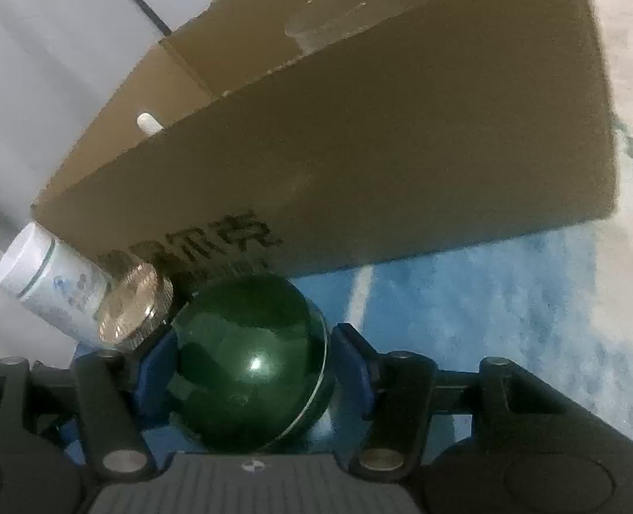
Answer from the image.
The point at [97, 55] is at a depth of 107.5 cm.
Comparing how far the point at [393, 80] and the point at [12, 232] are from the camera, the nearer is the point at [393, 80].
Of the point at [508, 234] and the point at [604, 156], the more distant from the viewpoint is the point at [508, 234].
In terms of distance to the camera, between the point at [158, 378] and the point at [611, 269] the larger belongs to the point at [611, 269].
